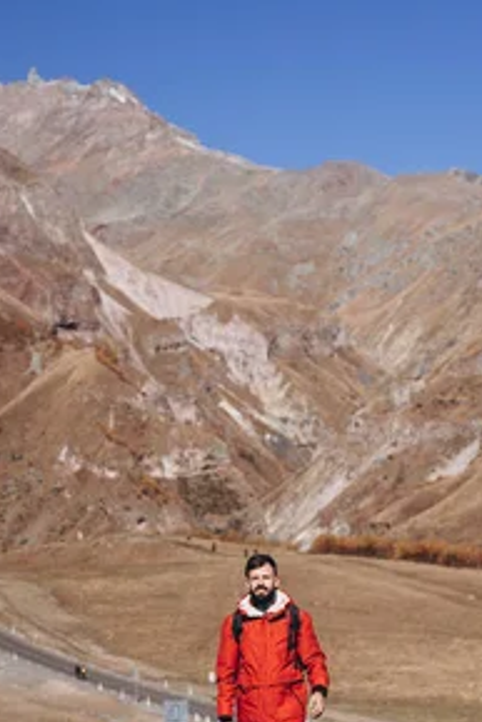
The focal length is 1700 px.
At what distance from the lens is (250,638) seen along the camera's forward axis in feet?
43.0

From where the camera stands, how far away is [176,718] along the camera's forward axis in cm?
5154

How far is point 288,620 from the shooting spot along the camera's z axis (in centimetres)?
1304

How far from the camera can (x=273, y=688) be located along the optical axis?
12961mm

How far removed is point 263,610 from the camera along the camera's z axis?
13085 mm

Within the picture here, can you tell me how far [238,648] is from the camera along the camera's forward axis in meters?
13.1

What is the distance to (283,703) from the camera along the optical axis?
13.0 meters

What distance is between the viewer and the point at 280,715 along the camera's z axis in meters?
13.0

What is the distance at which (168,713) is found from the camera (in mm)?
52301
